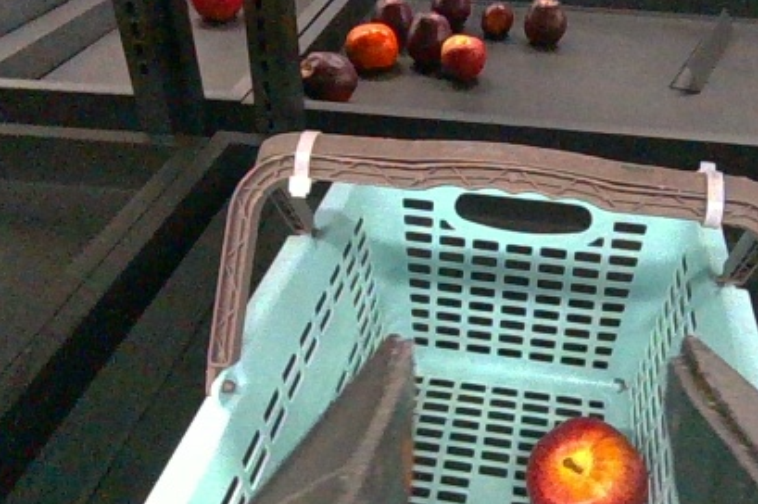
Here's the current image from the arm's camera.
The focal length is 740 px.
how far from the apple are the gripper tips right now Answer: 16.7 inches.
